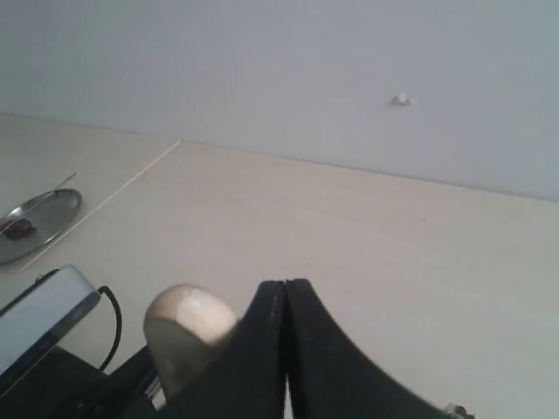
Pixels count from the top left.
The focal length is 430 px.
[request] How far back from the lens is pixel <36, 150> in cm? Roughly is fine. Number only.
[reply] 110
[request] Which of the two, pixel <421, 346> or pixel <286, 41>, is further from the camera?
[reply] pixel <286, 41>
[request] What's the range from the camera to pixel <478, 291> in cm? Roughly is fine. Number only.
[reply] 44
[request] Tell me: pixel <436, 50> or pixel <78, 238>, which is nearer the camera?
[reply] pixel <436, 50>
